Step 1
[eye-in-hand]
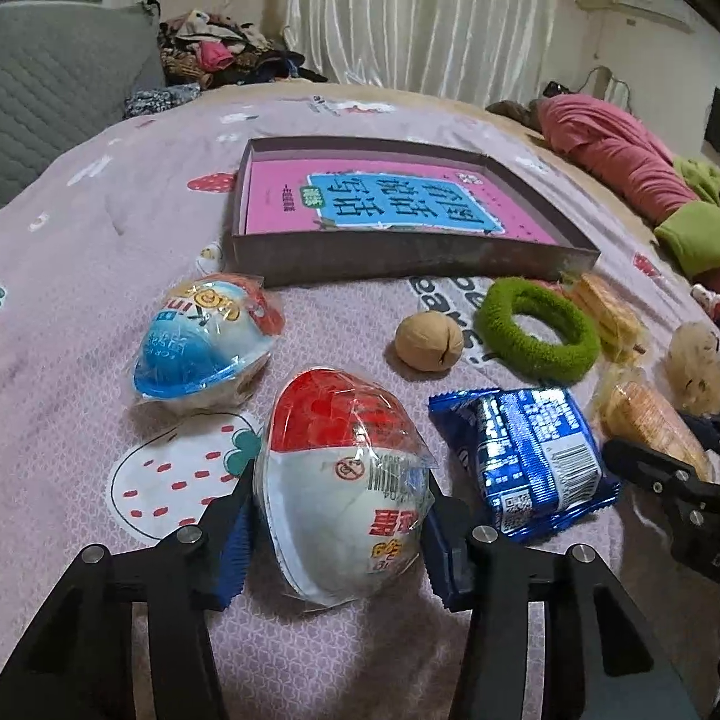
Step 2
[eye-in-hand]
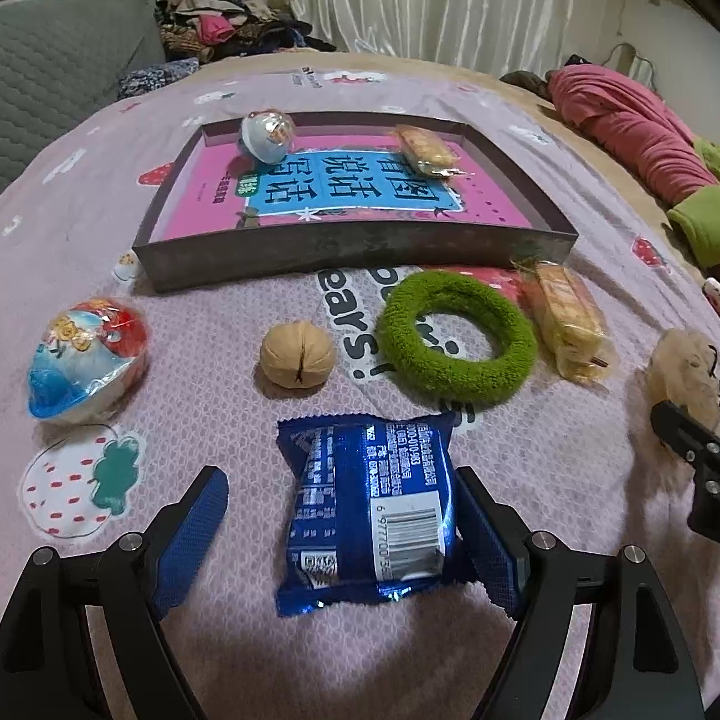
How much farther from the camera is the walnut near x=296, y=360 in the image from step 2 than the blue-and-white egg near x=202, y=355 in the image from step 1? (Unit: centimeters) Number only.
2.4
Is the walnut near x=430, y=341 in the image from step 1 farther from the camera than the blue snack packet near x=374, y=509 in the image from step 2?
Yes
